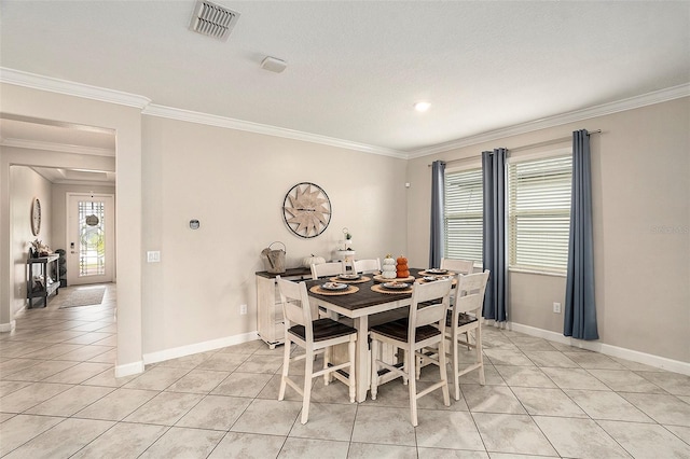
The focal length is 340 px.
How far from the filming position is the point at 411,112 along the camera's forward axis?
3.71 metres

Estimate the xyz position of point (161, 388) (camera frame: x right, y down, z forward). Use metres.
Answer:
(-1.58, 1.37, 2.89)

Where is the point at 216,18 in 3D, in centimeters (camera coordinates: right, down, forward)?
(-77, -127, 202)

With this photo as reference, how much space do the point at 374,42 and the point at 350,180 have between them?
2.79 metres

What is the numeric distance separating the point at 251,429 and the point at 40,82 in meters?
3.22

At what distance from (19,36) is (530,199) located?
4.97 metres

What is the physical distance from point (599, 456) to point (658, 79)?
3.05m

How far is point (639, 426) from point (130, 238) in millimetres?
4304

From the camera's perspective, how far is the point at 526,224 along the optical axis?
14.0ft

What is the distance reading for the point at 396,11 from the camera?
6.49 ft

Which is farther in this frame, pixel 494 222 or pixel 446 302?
pixel 494 222

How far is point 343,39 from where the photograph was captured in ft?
7.43

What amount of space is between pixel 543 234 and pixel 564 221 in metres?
0.27

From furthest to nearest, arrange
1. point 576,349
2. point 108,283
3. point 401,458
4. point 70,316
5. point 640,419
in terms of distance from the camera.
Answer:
point 108,283
point 70,316
point 576,349
point 640,419
point 401,458

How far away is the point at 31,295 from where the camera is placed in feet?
18.6

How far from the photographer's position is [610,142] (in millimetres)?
3527

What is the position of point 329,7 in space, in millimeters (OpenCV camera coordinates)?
(-90, -1278, 1933)

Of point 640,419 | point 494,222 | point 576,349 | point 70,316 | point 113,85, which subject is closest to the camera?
point 640,419

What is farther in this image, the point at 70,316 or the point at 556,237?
the point at 70,316

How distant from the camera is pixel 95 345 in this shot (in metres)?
3.97

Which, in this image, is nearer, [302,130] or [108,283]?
[302,130]

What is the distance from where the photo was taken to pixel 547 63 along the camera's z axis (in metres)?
2.61

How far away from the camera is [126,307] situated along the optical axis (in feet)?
10.4
